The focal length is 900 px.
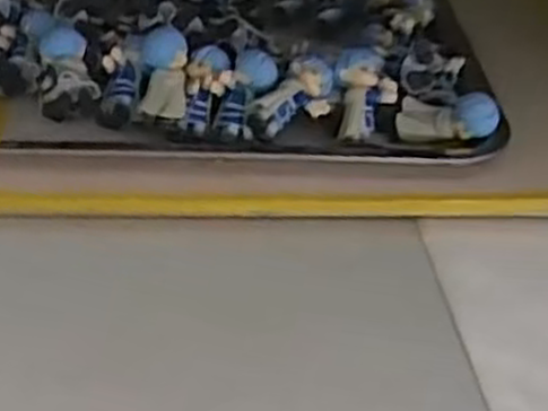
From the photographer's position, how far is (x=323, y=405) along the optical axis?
1.453 feet

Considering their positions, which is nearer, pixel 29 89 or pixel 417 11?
pixel 29 89

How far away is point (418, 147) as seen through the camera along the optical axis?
578 millimetres

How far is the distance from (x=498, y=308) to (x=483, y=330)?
0.79 inches

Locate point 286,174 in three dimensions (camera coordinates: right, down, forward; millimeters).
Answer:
(6, -18, 541)

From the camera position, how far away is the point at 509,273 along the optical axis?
51.8 cm

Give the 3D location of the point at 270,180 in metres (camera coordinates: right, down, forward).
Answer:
(-0.003, -0.015, 0.540)

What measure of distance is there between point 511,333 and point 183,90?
0.23 meters

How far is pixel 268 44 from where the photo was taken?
0.60 m

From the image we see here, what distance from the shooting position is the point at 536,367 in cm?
46.6

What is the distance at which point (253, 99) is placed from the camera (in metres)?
0.56

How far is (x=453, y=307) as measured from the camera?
0.49m

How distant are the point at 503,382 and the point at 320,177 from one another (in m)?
0.16

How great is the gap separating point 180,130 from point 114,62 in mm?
58

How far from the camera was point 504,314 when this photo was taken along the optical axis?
19.42 inches

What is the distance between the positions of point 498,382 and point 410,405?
0.05 meters

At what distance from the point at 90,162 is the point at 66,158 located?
0.01 m

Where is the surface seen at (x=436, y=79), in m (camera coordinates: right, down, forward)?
(0.102, -0.080, 0.604)

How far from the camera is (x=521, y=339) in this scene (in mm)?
480
